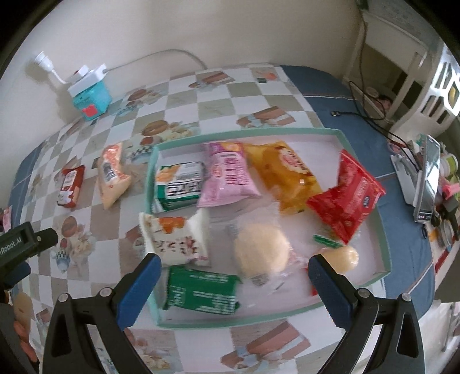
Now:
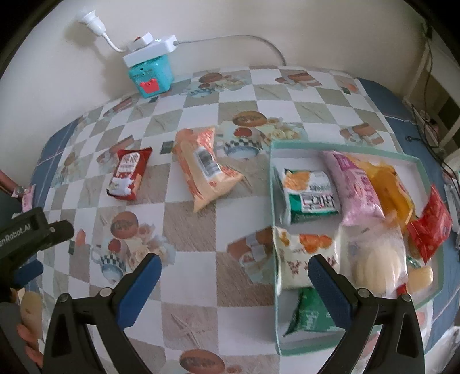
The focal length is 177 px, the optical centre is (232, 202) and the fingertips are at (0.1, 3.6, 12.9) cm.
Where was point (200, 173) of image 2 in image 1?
[103, 179]
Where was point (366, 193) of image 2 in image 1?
[227, 173]
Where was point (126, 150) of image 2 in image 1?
[70, 169]
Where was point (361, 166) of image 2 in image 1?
[236, 149]
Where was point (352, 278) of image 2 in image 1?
[233, 259]
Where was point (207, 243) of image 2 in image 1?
[113, 233]
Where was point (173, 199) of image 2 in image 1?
[96, 202]
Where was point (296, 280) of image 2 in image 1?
[165, 258]
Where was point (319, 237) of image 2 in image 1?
[174, 218]
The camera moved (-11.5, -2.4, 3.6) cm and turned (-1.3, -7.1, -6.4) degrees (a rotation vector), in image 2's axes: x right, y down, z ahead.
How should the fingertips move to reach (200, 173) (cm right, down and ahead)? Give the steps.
Match in image 1: (103, 179)
Lens distortion: too large to triangulate
Estimated depth ~ 18.0 cm
Right of the camera ~ -3.4 cm
Down from the camera ~ -3.1 cm
From the fingertips = (right, down, depth) - fingertips = (-3.4, -3.1, 18.0) - (0.1, 3.6, 12.9) = (-3.5, -6.7, 5.1) cm
Between the fingers? no
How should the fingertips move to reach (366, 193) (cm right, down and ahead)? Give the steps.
Match in image 1: (227, 173)
Lens distortion: too large to triangulate
Estimated depth ~ 14.3 cm
Right of the camera ~ 13.6 cm
Down from the camera ~ -0.9 cm
From the fingertips = (right, down, depth) - fingertips = (13.6, -0.9, 14.3) - (0.1, 3.6, 12.9) = (13.5, -4.5, 1.4) cm
Between the fingers? no
